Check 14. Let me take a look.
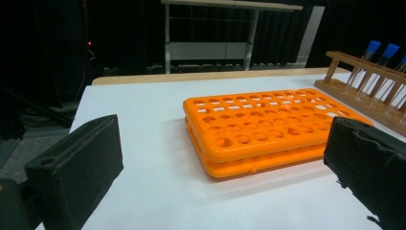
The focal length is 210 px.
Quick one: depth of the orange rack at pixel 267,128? I'd say 10 in.
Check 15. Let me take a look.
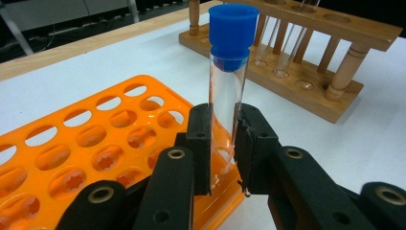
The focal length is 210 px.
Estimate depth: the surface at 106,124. Maybe 5 in.
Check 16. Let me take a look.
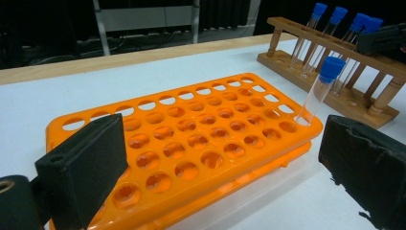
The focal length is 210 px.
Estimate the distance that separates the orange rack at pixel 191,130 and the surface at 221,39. About 88 in.
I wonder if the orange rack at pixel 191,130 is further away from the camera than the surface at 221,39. No
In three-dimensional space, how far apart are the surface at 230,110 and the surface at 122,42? ~78 in
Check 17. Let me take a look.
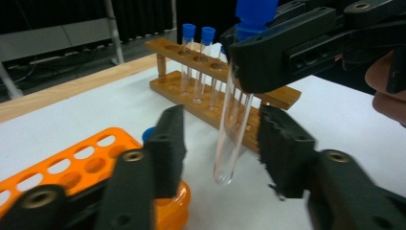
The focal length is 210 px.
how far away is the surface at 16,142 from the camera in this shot About 11 in from the camera.
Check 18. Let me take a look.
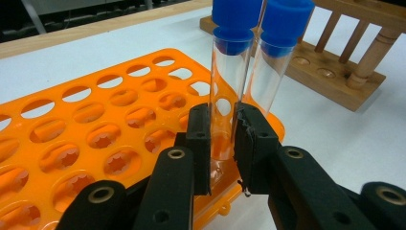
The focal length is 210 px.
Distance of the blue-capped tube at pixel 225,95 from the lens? Estimated at 3 in.
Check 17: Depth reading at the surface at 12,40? It's about 49 in away.
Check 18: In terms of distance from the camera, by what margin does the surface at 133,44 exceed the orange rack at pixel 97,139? My estimate is 7 in.
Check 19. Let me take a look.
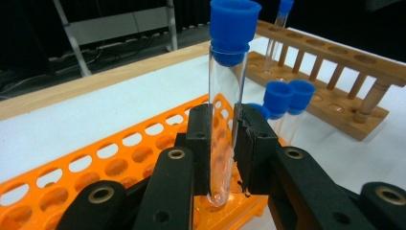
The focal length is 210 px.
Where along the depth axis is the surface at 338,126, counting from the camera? 10 in, roughly.
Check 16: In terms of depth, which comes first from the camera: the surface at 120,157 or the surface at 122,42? Going with the surface at 120,157.
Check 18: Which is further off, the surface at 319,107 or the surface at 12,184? The surface at 319,107 is more distant.
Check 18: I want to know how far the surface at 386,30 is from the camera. 7 in from the camera.
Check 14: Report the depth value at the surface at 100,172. 3 in or so.
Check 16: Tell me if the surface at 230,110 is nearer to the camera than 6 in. No
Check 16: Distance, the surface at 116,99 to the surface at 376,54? About 14 in apart.
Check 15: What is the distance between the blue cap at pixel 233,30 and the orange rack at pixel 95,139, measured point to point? Best guess: 4 in.
